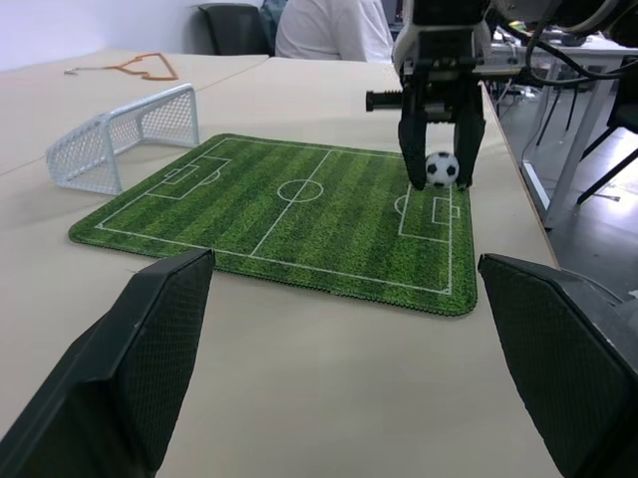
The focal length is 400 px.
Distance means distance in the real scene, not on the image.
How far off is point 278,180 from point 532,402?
0.25 m

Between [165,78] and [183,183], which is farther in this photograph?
[165,78]

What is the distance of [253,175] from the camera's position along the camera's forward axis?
0.31m

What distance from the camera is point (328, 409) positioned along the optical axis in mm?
136

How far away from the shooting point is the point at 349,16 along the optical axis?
3.581 ft

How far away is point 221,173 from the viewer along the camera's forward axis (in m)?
0.31

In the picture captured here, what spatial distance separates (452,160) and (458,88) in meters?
0.05

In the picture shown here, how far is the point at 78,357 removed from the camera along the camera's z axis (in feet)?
0.19

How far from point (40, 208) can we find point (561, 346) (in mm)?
307

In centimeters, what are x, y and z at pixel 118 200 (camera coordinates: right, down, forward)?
(-13.9, -2.8, 27.0)

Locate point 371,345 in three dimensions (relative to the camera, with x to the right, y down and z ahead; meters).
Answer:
(0.022, 0.043, 0.162)

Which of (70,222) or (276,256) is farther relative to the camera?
(70,222)

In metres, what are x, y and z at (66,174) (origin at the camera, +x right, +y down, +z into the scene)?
(-0.194, -0.051, 0.299)

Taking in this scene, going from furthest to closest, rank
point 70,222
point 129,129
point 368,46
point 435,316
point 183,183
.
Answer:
point 368,46 → point 129,129 → point 183,183 → point 70,222 → point 435,316

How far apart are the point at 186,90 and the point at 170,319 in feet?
1.01

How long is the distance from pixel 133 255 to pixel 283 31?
1.21 meters

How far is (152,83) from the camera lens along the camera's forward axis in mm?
610

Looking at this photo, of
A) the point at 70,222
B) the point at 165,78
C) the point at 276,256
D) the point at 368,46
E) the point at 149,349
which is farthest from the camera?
the point at 368,46

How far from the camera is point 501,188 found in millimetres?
282

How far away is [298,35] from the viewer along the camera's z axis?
121.2cm

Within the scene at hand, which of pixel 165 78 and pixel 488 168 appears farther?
pixel 165 78

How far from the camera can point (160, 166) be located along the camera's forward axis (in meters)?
0.33

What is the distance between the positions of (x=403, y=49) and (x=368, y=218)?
0.376ft
